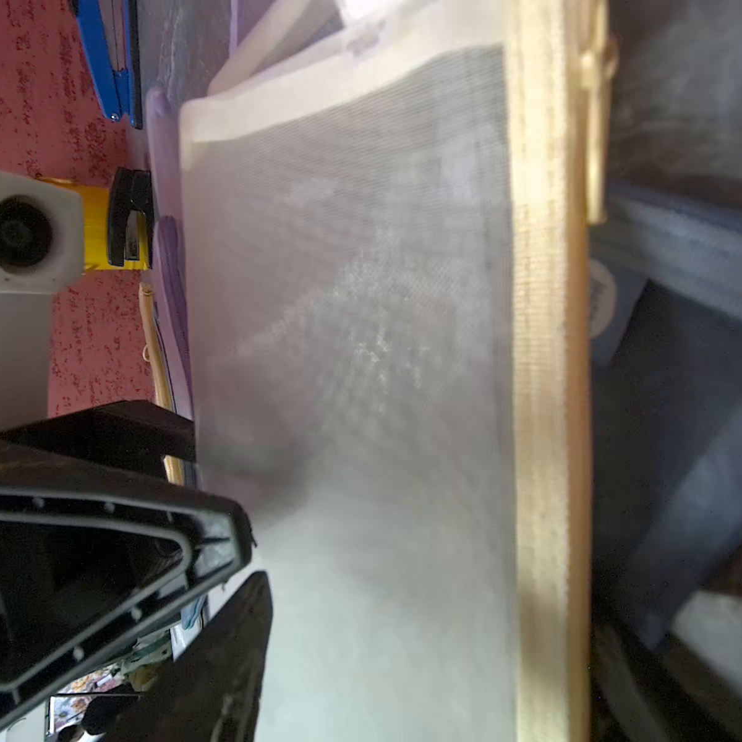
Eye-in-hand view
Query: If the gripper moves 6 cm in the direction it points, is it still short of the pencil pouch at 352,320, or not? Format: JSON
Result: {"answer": false}
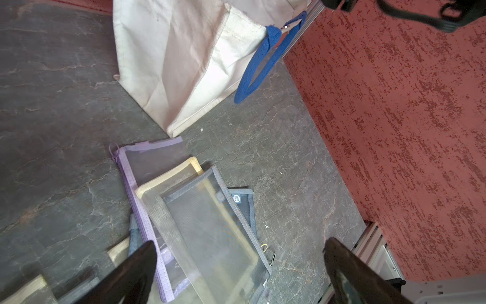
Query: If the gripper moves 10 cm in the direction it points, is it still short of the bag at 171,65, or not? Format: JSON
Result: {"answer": true}
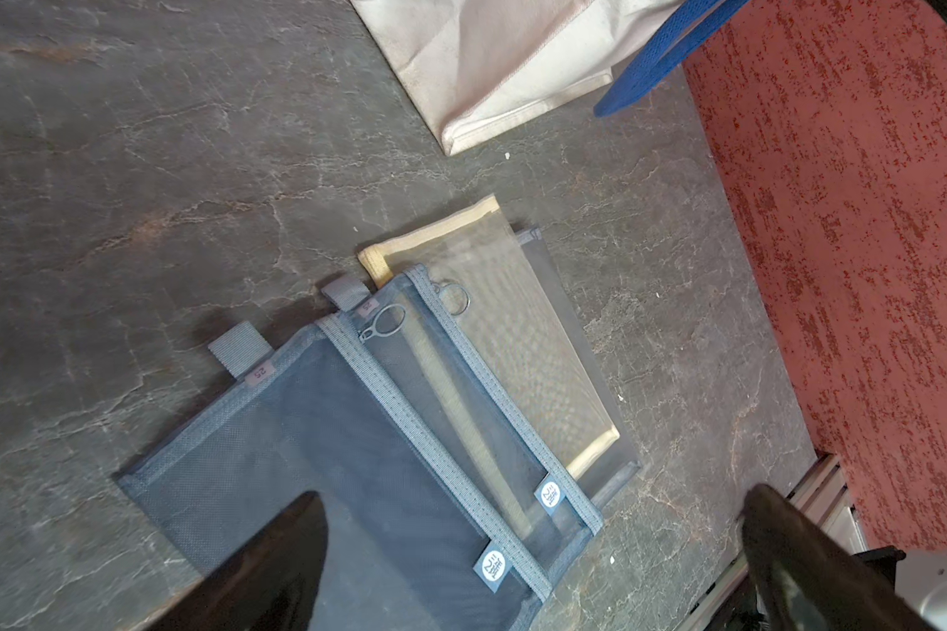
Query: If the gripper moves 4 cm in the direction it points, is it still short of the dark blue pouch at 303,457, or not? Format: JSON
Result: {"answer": true}
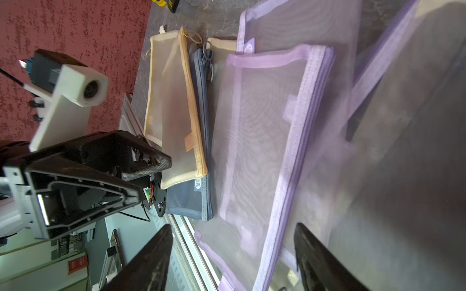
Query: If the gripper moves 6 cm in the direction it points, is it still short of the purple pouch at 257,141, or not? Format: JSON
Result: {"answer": true}
